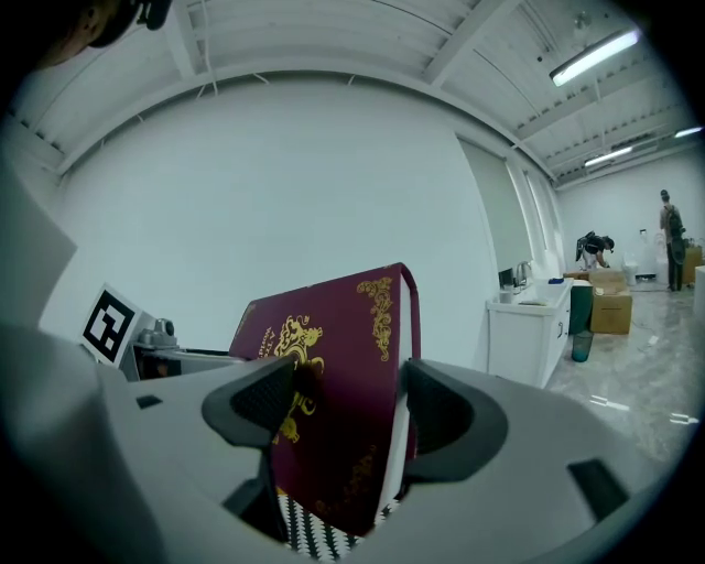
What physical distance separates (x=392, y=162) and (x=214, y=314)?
126.2 cm

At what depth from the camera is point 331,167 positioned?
0.777 m

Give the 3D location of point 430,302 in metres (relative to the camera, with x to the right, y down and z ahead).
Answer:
(0.459, 0.131, 0.902)

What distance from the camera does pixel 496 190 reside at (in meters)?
1.446

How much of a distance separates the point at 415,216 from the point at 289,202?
2.283ft

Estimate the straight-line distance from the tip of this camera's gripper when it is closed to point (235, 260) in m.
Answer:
0.753

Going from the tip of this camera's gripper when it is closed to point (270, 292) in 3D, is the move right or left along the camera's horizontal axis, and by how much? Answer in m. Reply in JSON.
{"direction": "left", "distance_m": 0.342}

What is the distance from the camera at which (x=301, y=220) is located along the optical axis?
2.399 feet

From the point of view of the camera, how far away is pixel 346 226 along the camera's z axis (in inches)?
31.04

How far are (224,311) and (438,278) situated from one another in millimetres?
1137

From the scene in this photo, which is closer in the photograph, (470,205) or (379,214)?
(379,214)

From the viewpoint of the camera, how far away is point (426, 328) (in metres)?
0.890

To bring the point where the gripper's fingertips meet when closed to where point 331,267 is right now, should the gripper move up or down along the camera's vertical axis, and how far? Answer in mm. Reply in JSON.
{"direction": "up", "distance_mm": 111}

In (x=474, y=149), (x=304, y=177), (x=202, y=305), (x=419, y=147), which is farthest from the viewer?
(x=474, y=149)

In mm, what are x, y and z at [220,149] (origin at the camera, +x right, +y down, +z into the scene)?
(-703, -709, 622)

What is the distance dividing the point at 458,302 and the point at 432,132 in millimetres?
1343

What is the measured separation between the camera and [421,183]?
93.0 cm

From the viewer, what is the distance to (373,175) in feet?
2.765

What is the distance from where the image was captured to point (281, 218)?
0.707 meters

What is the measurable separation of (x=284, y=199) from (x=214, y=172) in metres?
0.432

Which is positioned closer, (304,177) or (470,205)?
(304,177)

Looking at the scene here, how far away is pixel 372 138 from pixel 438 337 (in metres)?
1.305

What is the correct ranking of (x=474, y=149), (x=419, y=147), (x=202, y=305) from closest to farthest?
1. (x=202, y=305)
2. (x=419, y=147)
3. (x=474, y=149)

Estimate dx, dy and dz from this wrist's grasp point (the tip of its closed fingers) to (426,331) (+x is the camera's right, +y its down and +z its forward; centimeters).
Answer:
(44.7, 24.4, 78.3)

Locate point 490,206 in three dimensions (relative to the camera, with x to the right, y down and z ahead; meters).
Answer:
(1.474, -0.770, 1.361)

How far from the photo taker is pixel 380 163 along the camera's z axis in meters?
0.859

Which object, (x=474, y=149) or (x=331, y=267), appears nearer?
(x=331, y=267)
